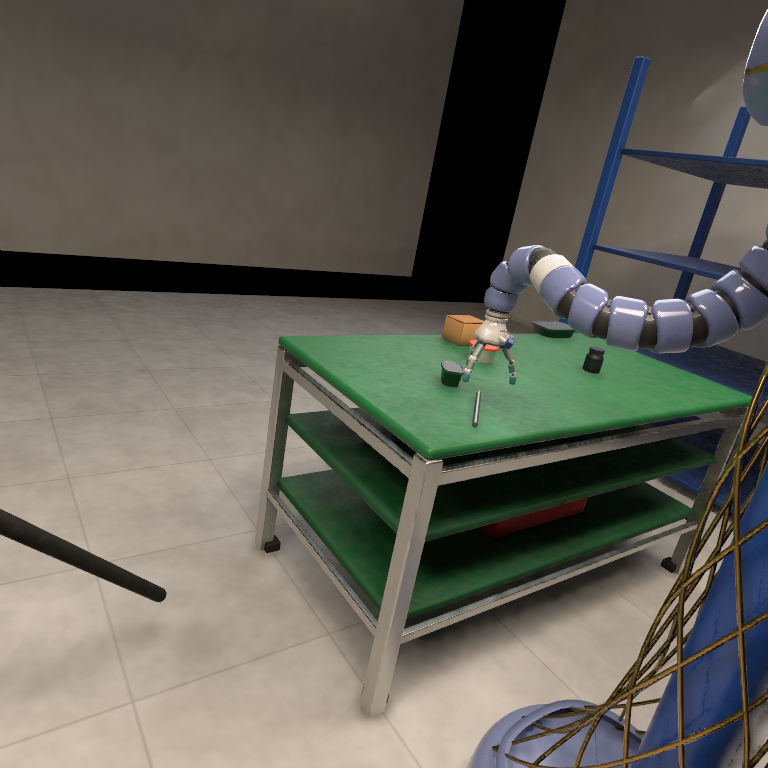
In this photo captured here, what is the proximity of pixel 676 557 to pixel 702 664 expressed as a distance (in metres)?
1.83

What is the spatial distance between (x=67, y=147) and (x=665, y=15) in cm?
599.7

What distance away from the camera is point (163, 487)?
8.196ft

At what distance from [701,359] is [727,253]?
6.312 feet

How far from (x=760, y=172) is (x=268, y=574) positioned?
327.9 cm

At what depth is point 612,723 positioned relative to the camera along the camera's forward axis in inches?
59.22

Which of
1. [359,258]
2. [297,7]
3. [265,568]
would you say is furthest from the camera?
[359,258]

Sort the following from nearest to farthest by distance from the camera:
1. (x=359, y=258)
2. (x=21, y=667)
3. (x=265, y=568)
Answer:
(x=21, y=667) → (x=265, y=568) → (x=359, y=258)

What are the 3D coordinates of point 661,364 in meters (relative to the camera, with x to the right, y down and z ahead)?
(1.225, -0.086, 2.559)

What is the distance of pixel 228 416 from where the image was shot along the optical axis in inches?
128.29

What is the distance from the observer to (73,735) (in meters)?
1.43

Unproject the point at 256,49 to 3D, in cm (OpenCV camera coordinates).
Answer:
(-144.1, -378.2, 655.0)

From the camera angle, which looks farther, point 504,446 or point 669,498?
point 669,498

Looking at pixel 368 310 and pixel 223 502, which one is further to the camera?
pixel 368 310

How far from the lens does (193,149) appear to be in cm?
658.2

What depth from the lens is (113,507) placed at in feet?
7.57

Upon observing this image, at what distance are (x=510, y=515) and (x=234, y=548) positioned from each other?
3.591 ft

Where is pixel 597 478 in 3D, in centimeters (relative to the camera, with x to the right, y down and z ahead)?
(73.9, 32.7, 200.6)

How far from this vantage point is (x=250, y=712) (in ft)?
5.17

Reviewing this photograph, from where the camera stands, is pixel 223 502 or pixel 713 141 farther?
pixel 713 141

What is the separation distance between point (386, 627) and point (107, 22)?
21.444ft

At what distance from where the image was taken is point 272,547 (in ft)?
7.24

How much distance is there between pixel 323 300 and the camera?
20.947 ft
